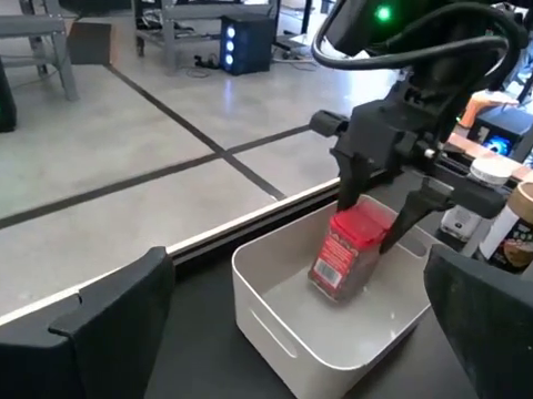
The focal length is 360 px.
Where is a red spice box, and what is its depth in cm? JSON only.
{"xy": [348, 255], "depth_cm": 33.4}
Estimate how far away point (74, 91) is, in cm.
296.4
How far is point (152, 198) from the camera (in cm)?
198.1
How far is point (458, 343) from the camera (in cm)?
9.0
